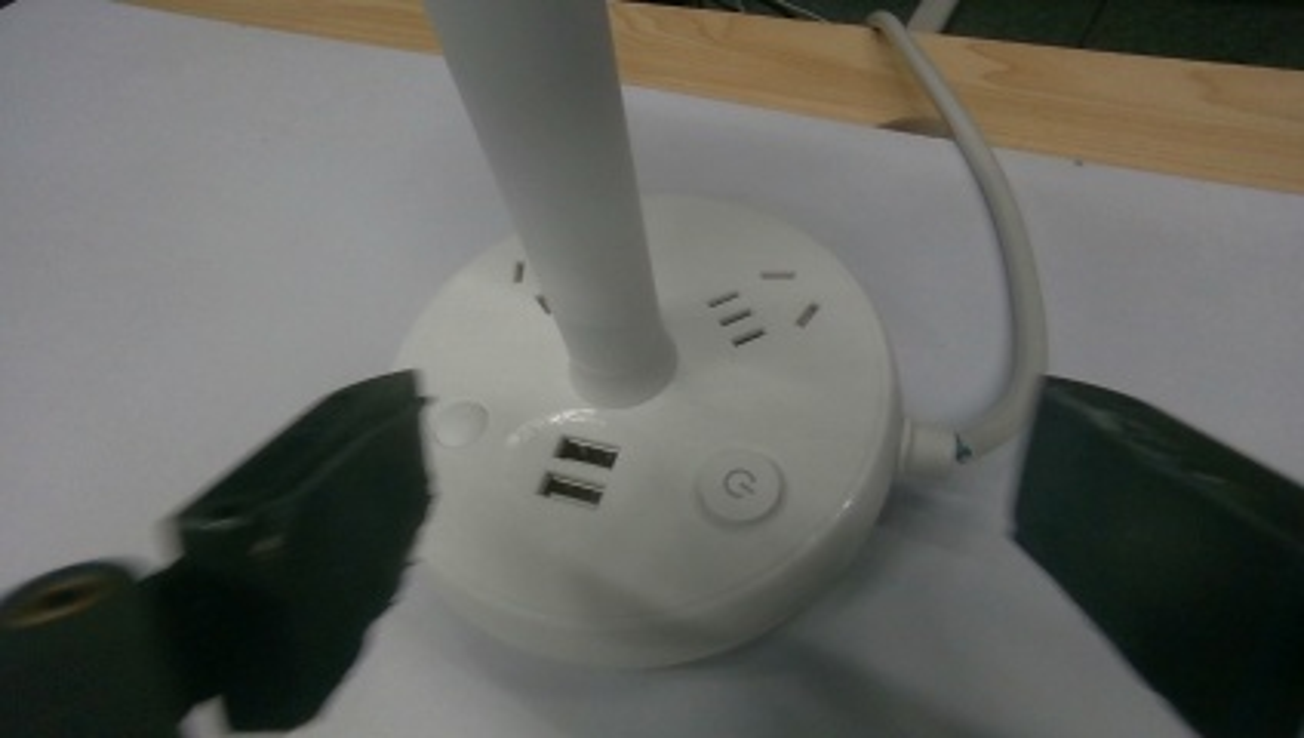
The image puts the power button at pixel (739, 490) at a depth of 0.127 m.
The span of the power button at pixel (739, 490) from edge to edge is 0.015 m.
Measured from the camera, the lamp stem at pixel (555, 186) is 0.100 m away.
